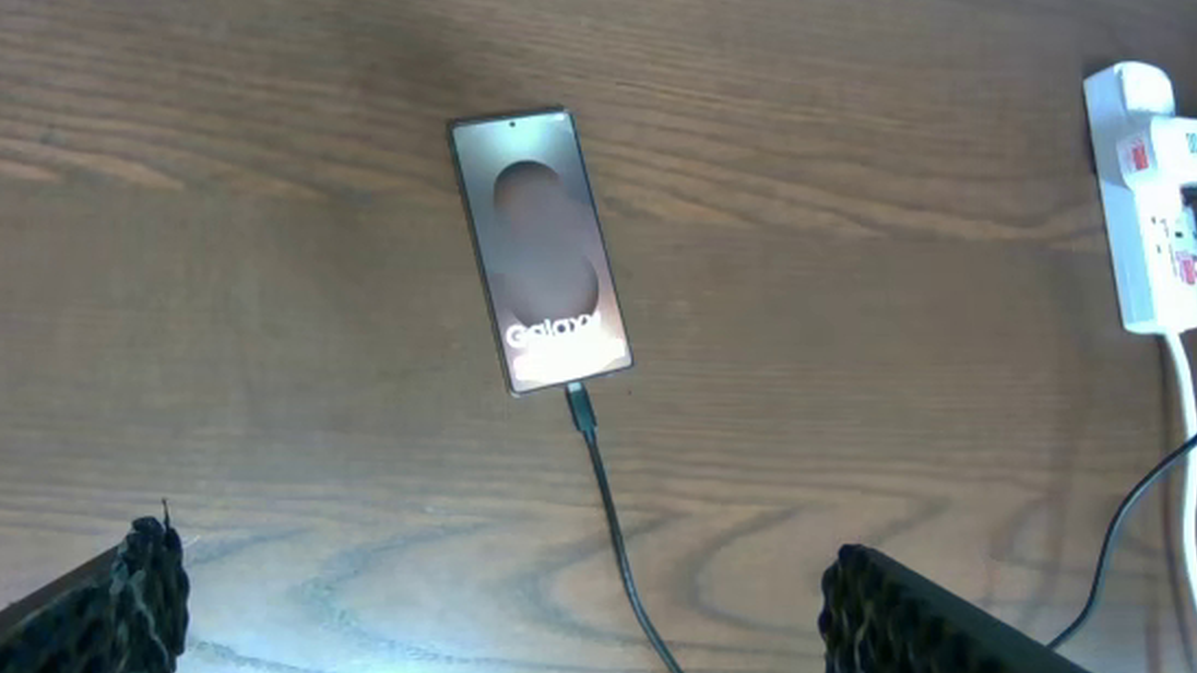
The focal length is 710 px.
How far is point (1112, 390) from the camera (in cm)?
51.5
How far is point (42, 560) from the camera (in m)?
0.34
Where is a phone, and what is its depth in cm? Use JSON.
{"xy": [518, 158], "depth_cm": 42.3}
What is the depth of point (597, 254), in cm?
42.6
